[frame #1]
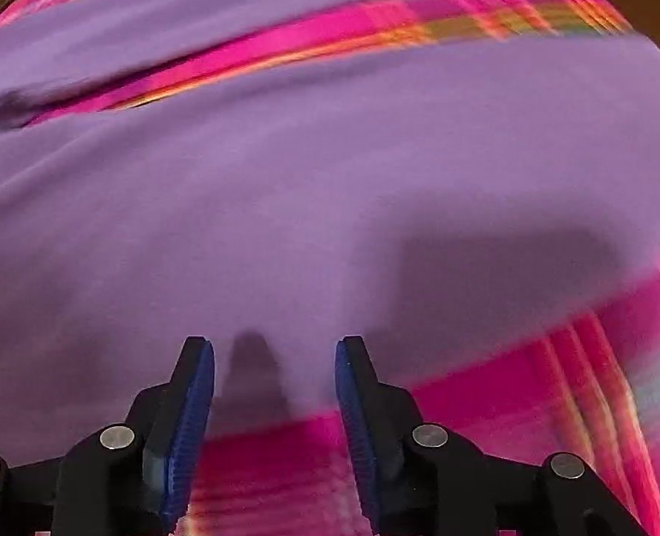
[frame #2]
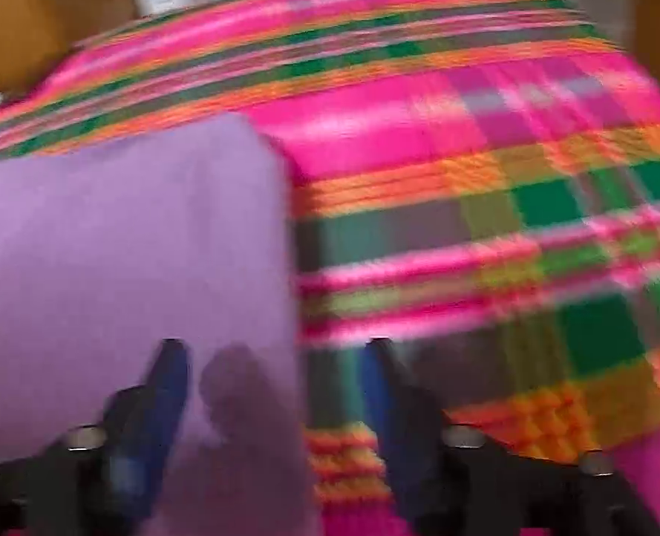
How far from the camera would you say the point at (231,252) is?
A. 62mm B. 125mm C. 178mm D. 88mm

C

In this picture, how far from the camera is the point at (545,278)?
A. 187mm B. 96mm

A

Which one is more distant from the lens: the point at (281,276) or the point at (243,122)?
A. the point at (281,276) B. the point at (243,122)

B

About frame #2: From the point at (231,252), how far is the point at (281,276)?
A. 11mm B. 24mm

B

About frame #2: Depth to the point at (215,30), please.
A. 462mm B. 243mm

A

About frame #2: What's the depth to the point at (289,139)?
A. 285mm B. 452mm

A

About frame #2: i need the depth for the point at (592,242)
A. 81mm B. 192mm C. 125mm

B

